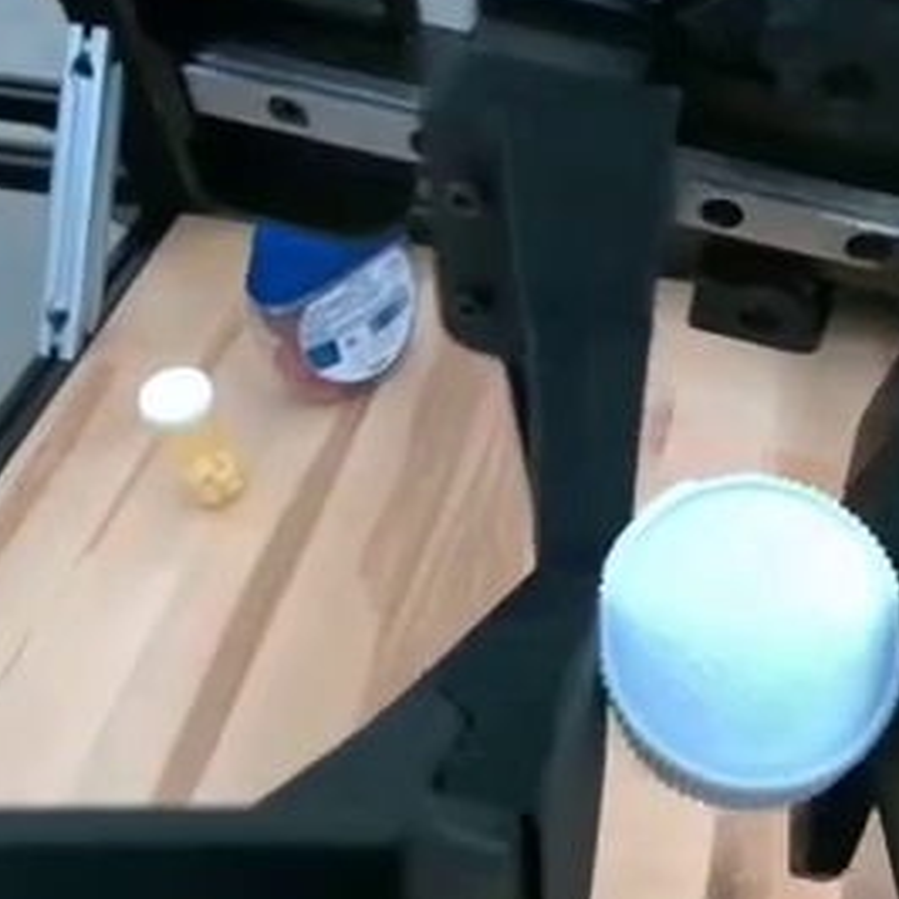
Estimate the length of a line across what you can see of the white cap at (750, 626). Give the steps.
Actual size ≈ 2.7 cm
Endpoints: (750, 474), (750, 806)
Size in pixels = 806 - 474 = 332 px
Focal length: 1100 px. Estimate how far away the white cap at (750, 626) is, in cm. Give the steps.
Distance from the camera = focal length × actual size / size in pixels = 1100 × 2.7 / 332 = 8.9 cm
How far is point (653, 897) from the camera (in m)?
0.356
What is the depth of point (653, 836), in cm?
36.8
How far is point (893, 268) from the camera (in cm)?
14.8
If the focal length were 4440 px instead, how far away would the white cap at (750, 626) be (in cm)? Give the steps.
Distance from the camera = focal length × actual size / size in pixels = 4440 × 2.7 / 332 = 36.1 cm
